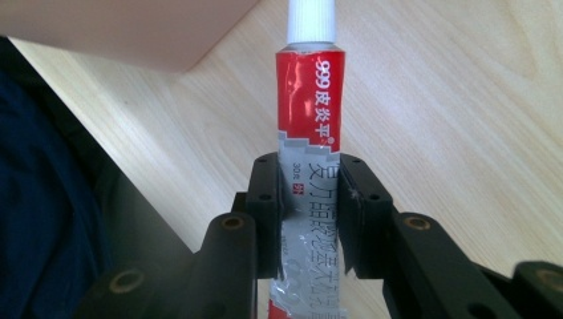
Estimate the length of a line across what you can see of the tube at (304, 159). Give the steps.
Actual size ≈ 1.9 cm
Endpoints: (279, 159), (339, 159)
Size in pixels = 339 - 279 = 60 px
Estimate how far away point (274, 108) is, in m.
0.19
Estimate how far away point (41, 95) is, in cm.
28.1
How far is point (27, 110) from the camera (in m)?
0.26
